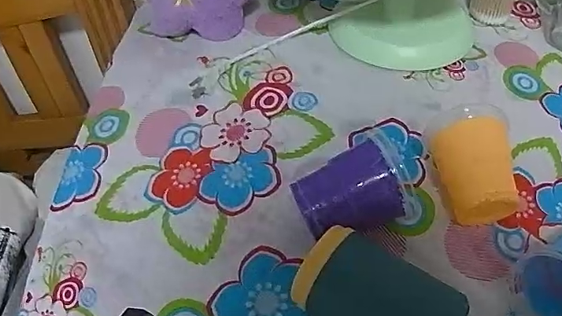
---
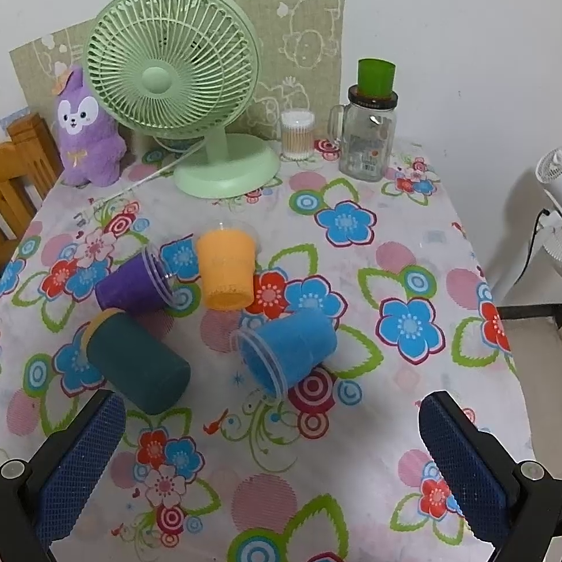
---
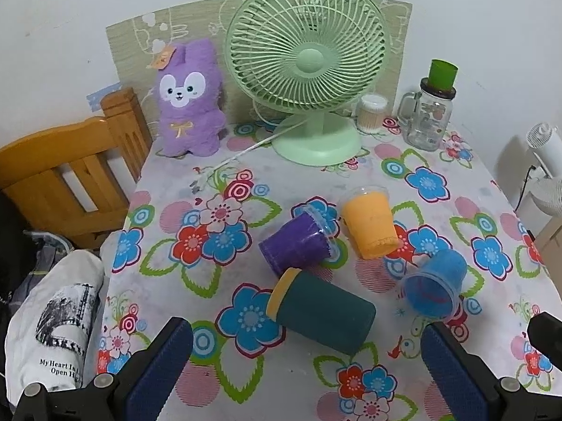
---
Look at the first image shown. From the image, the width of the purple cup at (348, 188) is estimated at 7.4cm.
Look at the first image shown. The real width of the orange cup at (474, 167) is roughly 6.2cm.
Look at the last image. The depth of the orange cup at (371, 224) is 36.1cm.
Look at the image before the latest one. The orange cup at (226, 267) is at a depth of 36.4cm.
